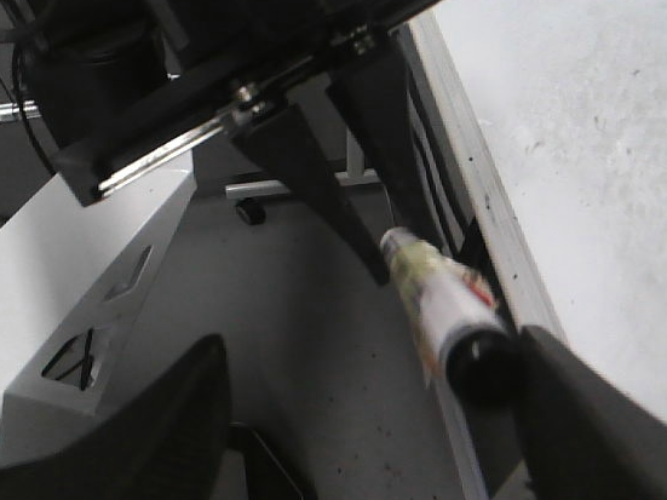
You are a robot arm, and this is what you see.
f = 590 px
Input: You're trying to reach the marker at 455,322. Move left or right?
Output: Right for the marker at 455,322.
